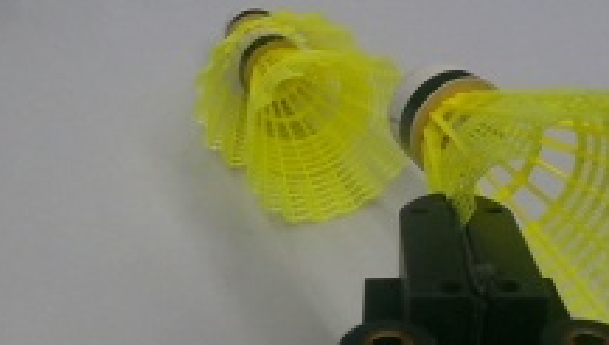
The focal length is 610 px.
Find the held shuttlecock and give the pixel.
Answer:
(587, 186)

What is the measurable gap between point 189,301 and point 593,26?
0.29 meters

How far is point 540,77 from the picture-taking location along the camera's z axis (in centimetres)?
30.3

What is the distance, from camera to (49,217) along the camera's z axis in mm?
215

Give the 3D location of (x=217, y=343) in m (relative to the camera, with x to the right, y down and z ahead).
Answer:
(-0.025, 0.052, 0.187)

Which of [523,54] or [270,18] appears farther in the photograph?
[523,54]

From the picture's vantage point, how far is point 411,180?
241mm

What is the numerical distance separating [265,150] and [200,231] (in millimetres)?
37

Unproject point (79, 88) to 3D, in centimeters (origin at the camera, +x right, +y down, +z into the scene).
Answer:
(-8.8, -3.3, 26.1)

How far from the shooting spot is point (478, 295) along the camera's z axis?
0.08m

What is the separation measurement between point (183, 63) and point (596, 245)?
0.20 metres

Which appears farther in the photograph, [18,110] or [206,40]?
[206,40]

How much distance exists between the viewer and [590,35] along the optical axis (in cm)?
33.9

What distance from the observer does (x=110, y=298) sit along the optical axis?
19.5cm

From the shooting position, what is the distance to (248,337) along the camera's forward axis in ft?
0.62

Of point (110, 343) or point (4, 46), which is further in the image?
point (4, 46)

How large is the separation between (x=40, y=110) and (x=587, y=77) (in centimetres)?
25.7

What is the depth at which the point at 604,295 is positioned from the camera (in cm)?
13.9
